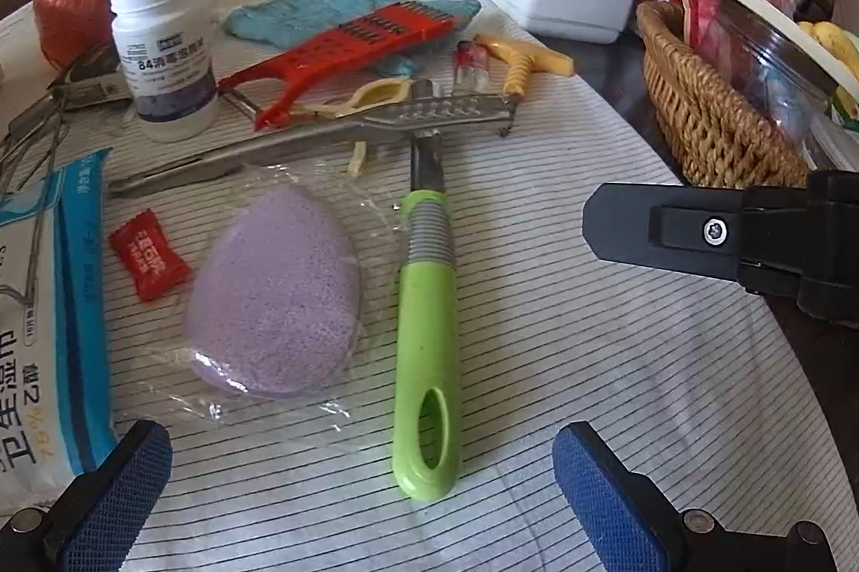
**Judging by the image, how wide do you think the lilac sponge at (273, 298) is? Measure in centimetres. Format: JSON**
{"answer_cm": 6.2}

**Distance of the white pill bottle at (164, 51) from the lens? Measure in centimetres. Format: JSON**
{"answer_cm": 19.0}

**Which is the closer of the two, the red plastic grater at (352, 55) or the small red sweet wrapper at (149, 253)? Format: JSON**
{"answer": "small red sweet wrapper"}

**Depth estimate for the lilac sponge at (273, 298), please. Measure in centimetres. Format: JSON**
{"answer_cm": 16.1}

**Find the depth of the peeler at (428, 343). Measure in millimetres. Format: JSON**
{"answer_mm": 155}

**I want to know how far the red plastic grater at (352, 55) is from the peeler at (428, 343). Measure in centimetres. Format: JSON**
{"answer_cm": 17.8}

